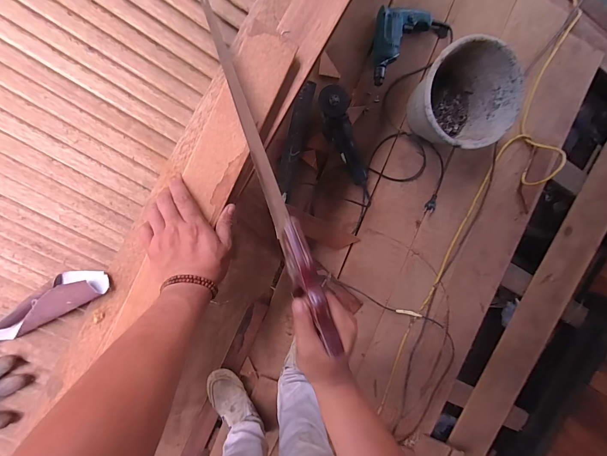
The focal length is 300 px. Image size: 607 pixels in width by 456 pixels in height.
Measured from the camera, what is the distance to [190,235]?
0.376 meters

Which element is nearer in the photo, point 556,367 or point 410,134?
point 410,134

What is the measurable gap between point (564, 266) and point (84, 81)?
4.797 ft

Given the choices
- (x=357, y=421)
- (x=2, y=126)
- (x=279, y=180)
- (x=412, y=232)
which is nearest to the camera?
(x=357, y=421)

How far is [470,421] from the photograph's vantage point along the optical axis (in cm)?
117.3

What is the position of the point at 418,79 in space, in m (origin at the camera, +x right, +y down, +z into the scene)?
(0.362, -0.468, 0.941)

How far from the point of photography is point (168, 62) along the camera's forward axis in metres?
0.408

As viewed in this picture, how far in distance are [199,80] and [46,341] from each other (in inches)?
17.31

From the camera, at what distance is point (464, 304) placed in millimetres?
1066

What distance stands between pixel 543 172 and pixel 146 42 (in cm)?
120.5

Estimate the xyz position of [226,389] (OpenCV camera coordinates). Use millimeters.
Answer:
(-248, 515, 957)

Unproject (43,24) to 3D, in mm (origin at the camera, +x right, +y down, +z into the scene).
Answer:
(-328, -256, 377)

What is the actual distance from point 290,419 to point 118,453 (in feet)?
2.207

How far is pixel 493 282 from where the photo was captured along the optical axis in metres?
1.066

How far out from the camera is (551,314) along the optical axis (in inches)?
43.42

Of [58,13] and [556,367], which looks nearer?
[58,13]

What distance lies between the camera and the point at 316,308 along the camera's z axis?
0.333 m

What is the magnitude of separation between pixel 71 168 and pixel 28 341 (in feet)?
0.863

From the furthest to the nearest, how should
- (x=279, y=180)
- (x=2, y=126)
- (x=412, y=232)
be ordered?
(x=412, y=232), (x=279, y=180), (x=2, y=126)

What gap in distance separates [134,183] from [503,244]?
113.1 centimetres

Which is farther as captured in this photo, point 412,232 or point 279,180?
point 412,232

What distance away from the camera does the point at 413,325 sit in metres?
1.059

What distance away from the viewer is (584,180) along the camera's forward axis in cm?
106.1
